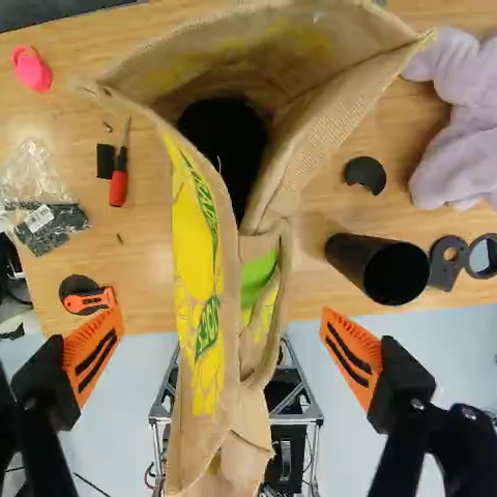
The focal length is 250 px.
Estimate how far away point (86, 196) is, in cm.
46.9
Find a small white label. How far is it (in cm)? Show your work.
Location: (41, 216)
Edges: (28, 226), (50, 210)
Size in the image = sqrt((50 - 28)^2 + (226 - 210)^2) = 27 px
True size ≈ 5.3 cm
Depth = focal length * true size / size in the image = 250 * 5.3 / 27 = 49.1 cm
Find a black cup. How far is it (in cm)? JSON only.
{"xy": [389, 269], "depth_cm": 37.0}
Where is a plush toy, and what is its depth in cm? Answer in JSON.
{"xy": [486, 155], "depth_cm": 31.2}
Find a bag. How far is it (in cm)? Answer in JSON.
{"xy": [311, 62], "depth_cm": 21.7}
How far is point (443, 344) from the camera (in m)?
1.234
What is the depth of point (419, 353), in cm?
125.5
